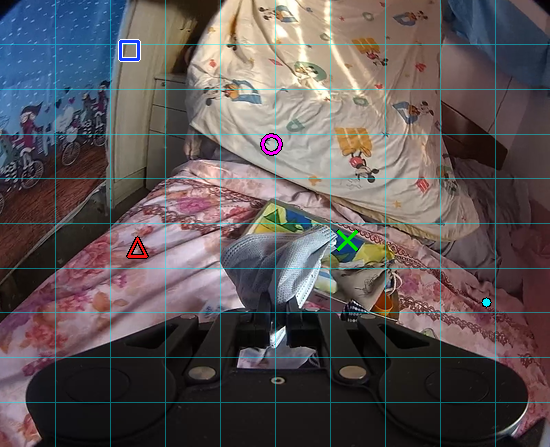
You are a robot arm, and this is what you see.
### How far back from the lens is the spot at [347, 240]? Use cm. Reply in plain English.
The depth is 67.1 centimeters.

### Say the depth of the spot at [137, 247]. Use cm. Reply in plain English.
The camera is 44.1 centimeters from the spot at [137, 247].

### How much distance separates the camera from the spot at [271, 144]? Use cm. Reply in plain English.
Its depth is about 68.4 centimeters.

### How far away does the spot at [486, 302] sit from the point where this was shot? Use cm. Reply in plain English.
Somewhere near 63.2 centimeters.

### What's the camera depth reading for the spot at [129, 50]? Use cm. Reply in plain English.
The depth is 68.8 centimeters.

